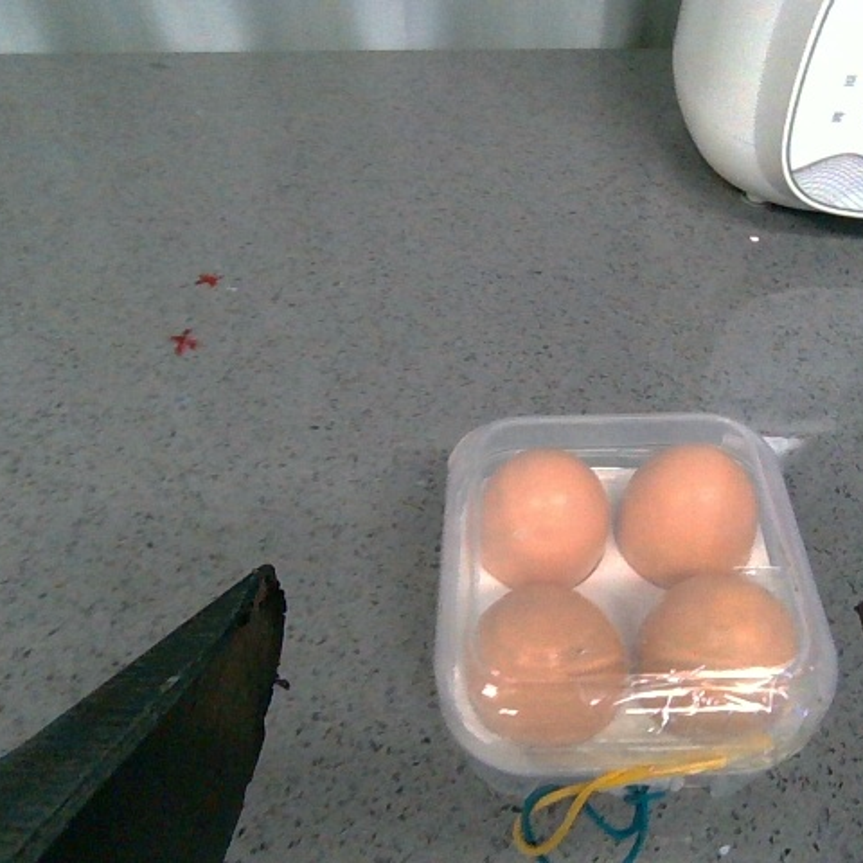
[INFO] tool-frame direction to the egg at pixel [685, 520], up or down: Down.
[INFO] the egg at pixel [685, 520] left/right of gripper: Right.
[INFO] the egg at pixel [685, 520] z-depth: 204 millimeters.
